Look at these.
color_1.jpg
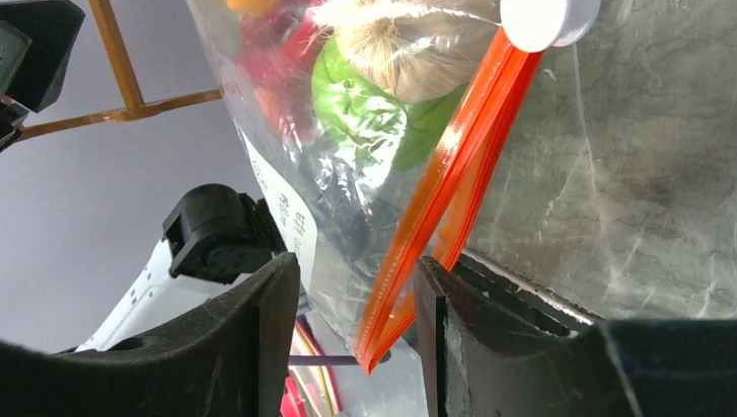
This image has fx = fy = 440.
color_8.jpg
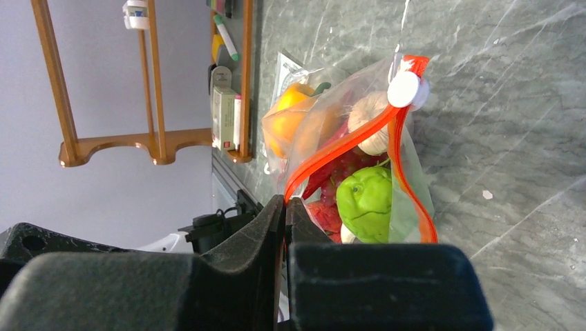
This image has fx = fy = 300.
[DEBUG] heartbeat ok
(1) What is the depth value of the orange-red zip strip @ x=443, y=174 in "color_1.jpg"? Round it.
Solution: 12 cm
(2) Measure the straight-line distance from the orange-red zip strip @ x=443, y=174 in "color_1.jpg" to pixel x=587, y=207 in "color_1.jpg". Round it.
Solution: 7 cm
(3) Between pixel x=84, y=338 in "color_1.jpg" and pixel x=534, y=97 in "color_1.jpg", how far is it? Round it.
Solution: 75 cm
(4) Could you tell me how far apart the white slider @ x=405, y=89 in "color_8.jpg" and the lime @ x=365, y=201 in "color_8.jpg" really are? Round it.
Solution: 13 cm
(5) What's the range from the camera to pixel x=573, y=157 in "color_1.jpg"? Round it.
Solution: 15 cm
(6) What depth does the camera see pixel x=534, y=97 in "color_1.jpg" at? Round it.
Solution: 16 cm
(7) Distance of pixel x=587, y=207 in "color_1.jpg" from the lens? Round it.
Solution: 15 cm
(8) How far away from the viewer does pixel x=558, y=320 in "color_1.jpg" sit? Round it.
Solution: 19 cm
